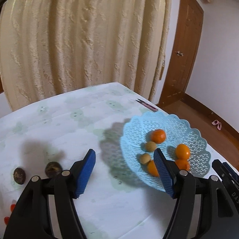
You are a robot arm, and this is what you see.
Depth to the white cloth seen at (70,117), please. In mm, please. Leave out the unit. 336
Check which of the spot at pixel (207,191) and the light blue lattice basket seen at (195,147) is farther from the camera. light blue lattice basket seen at (195,147)
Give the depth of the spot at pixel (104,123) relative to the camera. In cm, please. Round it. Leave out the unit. 33
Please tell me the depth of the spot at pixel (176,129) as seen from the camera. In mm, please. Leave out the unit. 289
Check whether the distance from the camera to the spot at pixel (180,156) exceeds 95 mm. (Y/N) Y
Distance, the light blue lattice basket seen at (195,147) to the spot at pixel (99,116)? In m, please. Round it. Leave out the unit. 0.30
